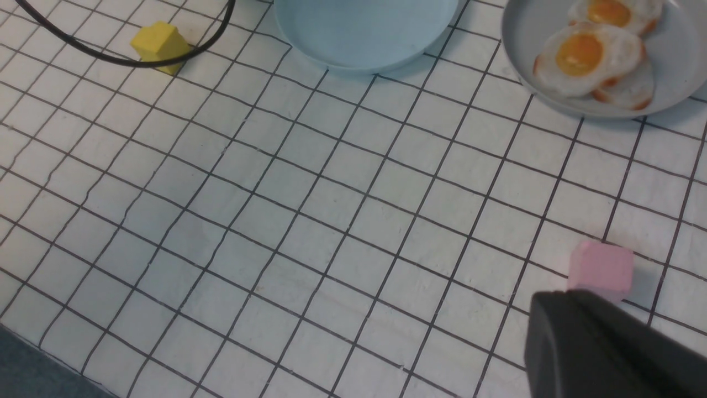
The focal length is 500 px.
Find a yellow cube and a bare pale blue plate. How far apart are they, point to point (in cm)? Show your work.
Yellow cube: pixel (158, 43), depth ≈ 49.6 cm
Bare pale blue plate: pixel (362, 36), depth ≈ 51.5 cm
Offset in the image plane ≈ 20.1 cm
Depth offset = 51.5 − 49.6 = 1.9 cm
Distance = √(offset in the image plane² + depth offset²) = √(20.1² + 1.9²) = 20.2 cm
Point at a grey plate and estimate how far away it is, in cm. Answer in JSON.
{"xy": [533, 17], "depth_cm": 50.0}
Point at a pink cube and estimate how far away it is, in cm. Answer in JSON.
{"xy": [600, 260], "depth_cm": 36.1}
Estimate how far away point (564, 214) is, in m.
0.42
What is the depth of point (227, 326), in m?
0.41
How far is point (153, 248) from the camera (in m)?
0.45
